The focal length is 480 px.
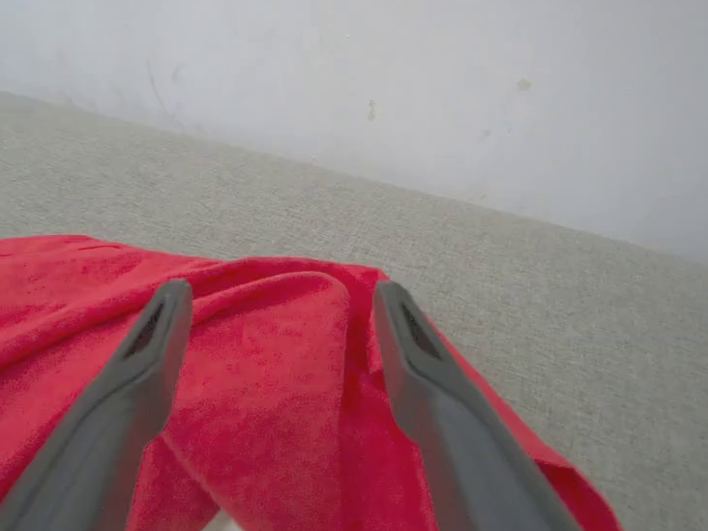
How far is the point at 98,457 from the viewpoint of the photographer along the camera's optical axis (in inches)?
2.54

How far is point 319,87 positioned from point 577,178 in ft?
0.817

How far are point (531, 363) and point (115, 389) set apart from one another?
19.4 centimetres

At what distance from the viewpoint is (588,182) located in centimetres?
44.1

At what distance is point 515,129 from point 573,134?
0.149 ft

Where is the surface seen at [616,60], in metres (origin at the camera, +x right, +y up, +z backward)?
(0.196, 0.155, -0.376)

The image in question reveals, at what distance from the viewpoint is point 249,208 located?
11.72 inches

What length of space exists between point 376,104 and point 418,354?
15.86 inches

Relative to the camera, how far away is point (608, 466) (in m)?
0.194

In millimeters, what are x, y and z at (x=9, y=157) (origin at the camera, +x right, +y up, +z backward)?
(-253, 79, -313)

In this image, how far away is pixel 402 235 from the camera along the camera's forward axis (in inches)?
11.67

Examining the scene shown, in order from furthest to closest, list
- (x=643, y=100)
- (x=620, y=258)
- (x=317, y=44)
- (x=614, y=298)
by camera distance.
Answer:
(x=317, y=44), (x=643, y=100), (x=620, y=258), (x=614, y=298)

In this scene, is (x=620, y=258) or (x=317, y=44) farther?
(x=317, y=44)

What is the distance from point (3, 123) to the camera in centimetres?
36.4

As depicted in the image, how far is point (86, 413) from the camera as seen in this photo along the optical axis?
69 mm

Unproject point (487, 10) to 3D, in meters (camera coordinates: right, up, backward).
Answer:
(0.105, 0.201, -0.379)

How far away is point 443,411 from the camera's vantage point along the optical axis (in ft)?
0.259

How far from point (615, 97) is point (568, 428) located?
11.66 inches

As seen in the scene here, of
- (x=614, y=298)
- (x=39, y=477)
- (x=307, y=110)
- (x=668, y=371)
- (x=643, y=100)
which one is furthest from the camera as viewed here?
(x=307, y=110)

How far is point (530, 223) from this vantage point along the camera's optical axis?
33.0cm

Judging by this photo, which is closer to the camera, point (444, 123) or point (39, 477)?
point (39, 477)

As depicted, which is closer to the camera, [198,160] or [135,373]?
[135,373]

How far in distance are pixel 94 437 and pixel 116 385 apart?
0.39 inches
